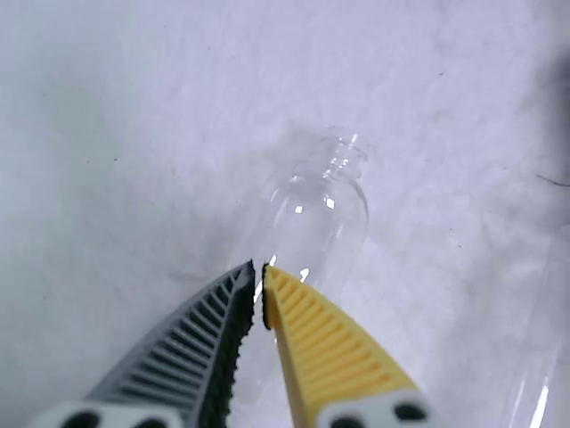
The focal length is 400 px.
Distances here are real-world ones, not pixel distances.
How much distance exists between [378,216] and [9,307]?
16.4 cm

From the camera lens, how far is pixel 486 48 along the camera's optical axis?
0.595 ft

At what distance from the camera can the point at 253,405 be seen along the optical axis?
158mm

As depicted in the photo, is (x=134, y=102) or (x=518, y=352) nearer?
(x=518, y=352)

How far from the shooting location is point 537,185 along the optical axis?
0.546ft

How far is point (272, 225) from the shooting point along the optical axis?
0.172 m

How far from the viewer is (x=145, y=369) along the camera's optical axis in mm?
90

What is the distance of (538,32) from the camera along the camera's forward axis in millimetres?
181

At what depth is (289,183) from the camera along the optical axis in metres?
0.175

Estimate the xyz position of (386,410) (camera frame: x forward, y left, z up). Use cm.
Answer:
(7.5, -1.8, -3.6)

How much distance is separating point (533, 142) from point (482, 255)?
54mm

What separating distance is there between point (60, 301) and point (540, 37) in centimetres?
24.2

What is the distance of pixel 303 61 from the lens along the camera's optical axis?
188mm

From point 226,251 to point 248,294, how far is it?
4.6 centimetres

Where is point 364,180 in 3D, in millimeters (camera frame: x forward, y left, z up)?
(173, -34, 15)

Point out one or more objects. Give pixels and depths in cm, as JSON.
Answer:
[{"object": "uncapped bottle", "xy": [312, 209], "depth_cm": 17.2}]
